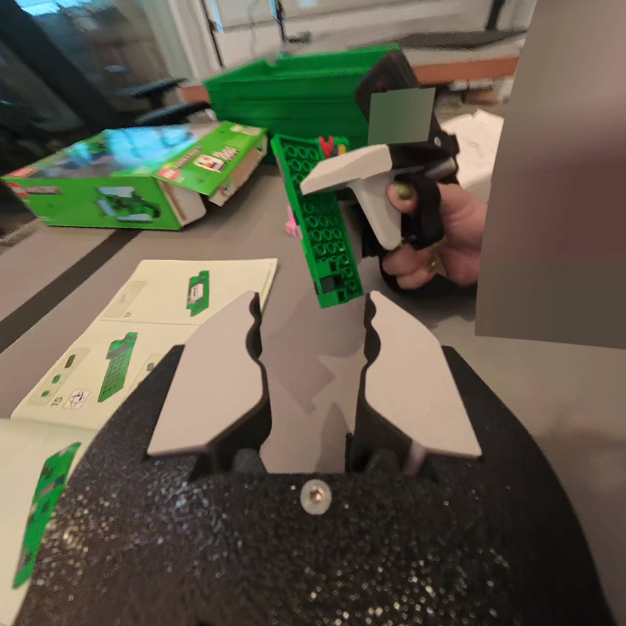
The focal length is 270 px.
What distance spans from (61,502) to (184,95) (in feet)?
2.924

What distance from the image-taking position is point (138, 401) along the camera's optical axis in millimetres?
72

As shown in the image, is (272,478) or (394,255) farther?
(394,255)

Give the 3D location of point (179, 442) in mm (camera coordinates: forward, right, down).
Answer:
(62, -31, 30)

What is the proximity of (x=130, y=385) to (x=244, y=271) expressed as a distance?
15.3cm

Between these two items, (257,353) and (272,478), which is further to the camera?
(257,353)

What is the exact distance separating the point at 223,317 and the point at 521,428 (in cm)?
10.0

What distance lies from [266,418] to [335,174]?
12.6cm

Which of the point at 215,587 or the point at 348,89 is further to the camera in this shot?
the point at 348,89

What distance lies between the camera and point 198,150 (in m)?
0.373

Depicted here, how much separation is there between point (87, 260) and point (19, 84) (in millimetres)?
3548

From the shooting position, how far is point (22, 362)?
25.1 centimetres

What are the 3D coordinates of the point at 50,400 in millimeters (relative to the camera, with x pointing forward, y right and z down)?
(218, -215, 72)

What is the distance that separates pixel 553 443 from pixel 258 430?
7.65 inches

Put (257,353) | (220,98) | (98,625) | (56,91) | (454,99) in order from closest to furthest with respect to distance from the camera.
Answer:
1. (98,625)
2. (257,353)
3. (220,98)
4. (454,99)
5. (56,91)

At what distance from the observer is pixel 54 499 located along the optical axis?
0.157 m

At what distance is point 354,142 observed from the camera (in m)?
0.416

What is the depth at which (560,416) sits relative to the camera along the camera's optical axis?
0.572ft

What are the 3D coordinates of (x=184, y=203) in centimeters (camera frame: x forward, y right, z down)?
(36.4, -17.6, -14.9)

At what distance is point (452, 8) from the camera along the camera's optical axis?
8.591 ft

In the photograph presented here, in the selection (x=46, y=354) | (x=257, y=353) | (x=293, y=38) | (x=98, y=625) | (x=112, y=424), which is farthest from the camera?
(x=293, y=38)

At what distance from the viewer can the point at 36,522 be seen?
15.2 centimetres

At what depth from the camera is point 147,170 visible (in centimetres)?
32.9
